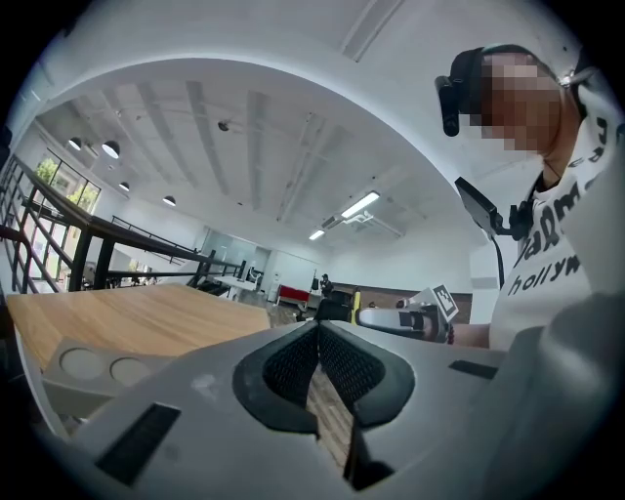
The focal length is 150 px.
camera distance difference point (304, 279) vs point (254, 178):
1.9 metres
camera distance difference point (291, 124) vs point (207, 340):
1.8 metres
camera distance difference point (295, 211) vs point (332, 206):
0.9 metres
